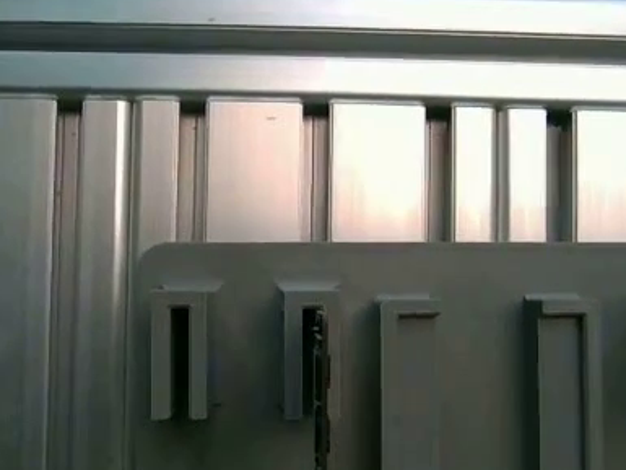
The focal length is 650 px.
<question>Not the pixel distance, the real one: how far is the surface at 347,38 from the surface at 93,288?</question>
<answer>11.3 cm</answer>
<question>At what distance from the camera does the surface at 147,228 appear?</question>
<answer>20.0 cm</answer>
<question>Can you estimate how far the surface at 514,208 is from the surface at 278,405?</question>
<answer>9.7 cm</answer>
<question>The surface at 514,208 — depth?</question>
<answer>21.1 cm</answer>
<question>dist the surface at 417,47 to the surface at 319,147?</question>
<answer>4.6 cm</answer>
